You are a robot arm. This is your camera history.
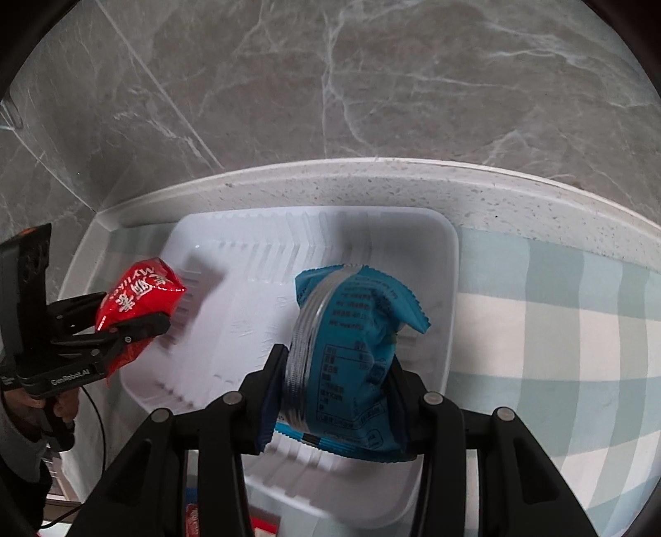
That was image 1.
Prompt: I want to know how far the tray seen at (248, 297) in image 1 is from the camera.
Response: Approx. 205 mm.

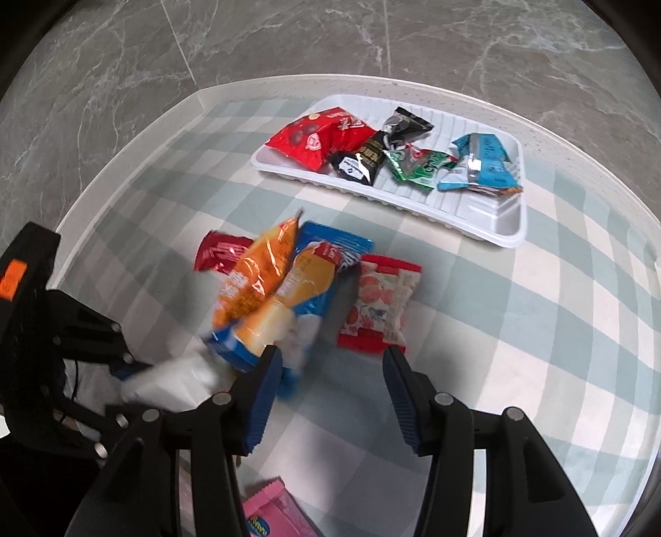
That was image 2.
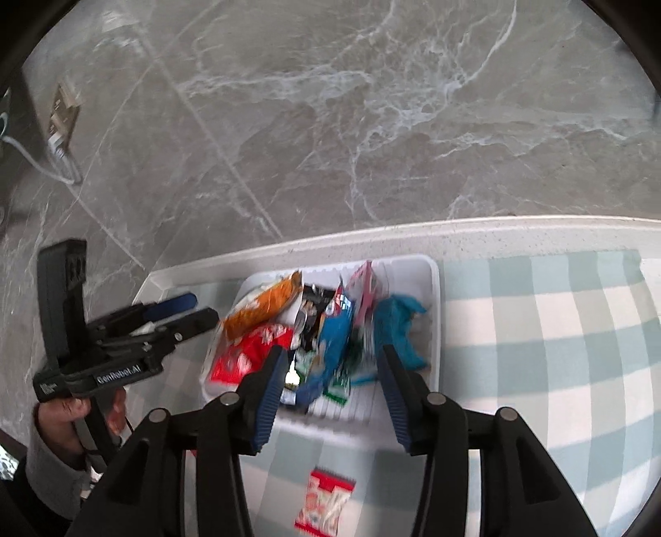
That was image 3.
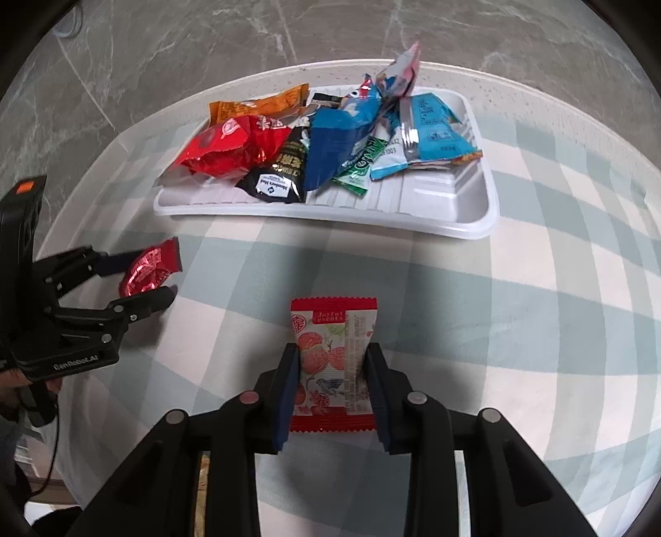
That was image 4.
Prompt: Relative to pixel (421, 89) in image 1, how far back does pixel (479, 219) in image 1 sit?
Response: Approx. 56 mm.

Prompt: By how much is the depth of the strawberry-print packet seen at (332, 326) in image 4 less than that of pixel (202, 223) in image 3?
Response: 219 mm.

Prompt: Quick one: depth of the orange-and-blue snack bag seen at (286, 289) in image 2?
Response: Approx. 151 mm.

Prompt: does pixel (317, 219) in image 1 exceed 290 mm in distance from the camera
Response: No.

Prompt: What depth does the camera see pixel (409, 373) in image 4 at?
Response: Approx. 122 mm.

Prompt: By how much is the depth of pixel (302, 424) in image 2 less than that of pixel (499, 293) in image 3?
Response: 83 mm.

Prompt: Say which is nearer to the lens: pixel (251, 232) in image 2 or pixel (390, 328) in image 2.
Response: Pixel (390, 328) in image 2.

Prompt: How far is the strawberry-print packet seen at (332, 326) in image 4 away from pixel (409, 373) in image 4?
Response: Approx. 47 mm.

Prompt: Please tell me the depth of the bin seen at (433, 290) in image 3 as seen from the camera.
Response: Approx. 237 mm.

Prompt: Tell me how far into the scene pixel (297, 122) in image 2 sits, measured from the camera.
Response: Approx. 219 mm.

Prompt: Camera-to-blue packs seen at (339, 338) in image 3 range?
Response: Approx. 223 mm.

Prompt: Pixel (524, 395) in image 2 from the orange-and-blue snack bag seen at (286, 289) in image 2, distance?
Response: Approx. 185 mm.

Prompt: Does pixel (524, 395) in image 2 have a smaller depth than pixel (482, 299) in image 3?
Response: Yes.

